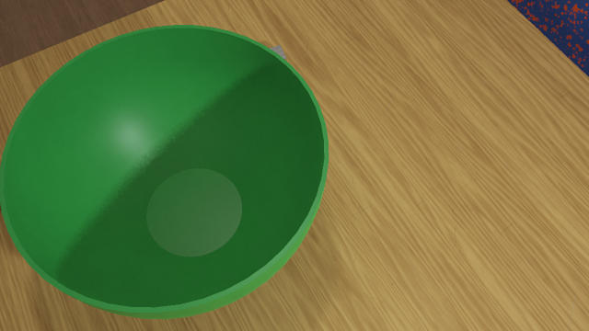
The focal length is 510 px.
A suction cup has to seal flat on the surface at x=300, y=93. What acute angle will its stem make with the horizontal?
3°
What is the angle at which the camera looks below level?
62°
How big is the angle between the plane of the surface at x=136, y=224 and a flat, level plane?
36°
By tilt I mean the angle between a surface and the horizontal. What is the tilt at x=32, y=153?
83°
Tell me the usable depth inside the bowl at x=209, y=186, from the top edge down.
12.8 centimeters
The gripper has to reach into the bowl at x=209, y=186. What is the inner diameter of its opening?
24.7 centimeters
